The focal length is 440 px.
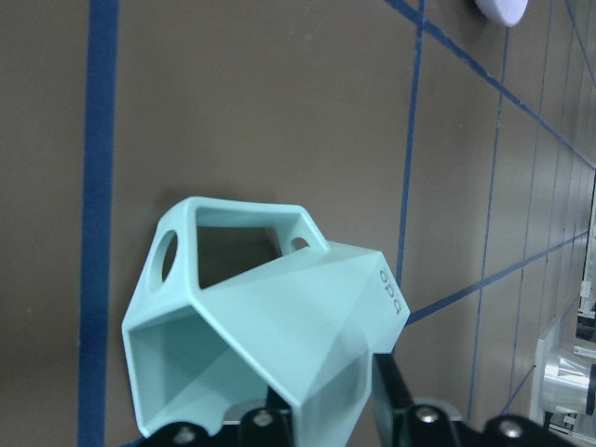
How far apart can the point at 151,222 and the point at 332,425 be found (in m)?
0.10

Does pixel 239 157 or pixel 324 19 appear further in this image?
pixel 324 19

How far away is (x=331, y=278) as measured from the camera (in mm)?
187

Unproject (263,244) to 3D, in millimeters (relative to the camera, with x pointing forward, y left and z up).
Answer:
(227, 22, -11)

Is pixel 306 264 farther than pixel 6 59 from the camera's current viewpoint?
Yes

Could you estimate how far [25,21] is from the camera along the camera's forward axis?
133mm

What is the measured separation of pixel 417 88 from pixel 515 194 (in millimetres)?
368

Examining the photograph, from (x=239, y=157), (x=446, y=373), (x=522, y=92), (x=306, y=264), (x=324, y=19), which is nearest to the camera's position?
(x=306, y=264)

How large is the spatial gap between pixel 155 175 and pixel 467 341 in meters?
0.48

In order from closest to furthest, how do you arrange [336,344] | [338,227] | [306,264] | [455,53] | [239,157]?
[336,344]
[306,264]
[239,157]
[338,227]
[455,53]

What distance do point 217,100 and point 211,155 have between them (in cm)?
2.5

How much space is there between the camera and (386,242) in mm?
346

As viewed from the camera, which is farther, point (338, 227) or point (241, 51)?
point (338, 227)

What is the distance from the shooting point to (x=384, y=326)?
196 millimetres

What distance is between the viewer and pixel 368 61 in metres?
0.29

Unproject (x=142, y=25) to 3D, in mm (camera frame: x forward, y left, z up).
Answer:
(163, 61, 74)

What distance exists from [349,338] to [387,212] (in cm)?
18.6

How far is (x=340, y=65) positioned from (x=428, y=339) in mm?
290

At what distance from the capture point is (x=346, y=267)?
0.657 ft

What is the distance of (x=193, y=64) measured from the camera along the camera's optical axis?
18.3cm

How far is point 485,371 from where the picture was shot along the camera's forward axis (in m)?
0.61

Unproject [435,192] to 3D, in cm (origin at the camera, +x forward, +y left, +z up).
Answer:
(41.5, -12.3, 3.0)

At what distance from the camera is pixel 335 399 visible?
150mm
